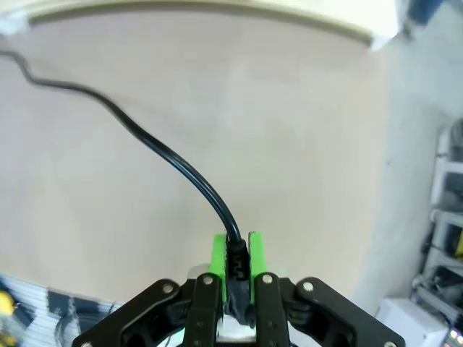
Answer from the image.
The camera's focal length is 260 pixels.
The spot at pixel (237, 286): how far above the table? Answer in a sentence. It's 21.0 cm up.
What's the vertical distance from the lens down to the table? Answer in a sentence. It's 32.8 cm up.
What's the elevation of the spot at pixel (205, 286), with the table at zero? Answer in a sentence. It's 23.5 cm up.
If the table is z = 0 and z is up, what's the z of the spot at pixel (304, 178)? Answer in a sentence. Its height is 0.0 cm.
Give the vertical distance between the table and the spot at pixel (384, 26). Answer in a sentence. Its height is 5.0 cm.
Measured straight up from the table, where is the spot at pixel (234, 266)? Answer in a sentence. It's 20.6 cm up.
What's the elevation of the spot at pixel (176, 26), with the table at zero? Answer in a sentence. It's 0.0 cm up.
